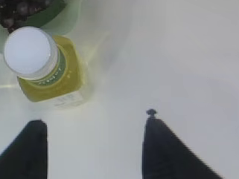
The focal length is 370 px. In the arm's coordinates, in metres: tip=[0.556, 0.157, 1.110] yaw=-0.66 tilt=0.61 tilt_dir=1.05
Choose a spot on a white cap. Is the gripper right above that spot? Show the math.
White cap: pixel (47, 73)
Spot straight below the gripper: (118, 140)
Error right in the image ≈ -0.051 m
Error up in the image ≈ 0.053 m
Image right, in the arm's axes = (cos(yaw), sin(yaw)) = (cos(-0.66), sin(-0.66)) = (0.790, -0.613)
Image up, in the arm's axes = (-sin(yaw), cos(yaw)) = (0.613, 0.790)
Move = error right × image right + error up × image up = -0.051 × (0.790, -0.613) + 0.053 × (0.613, 0.790) = (-0.008, 0.073) m
Target = tip + move = (0.556, 0.157) + (-0.008, 0.073) = (0.548, 0.230) m
Length of the move = √((-0.008)² + 0.073²) = 0.073 m
Lined up (within 0.02 m)? 0.073 ≥ 0.02, so no
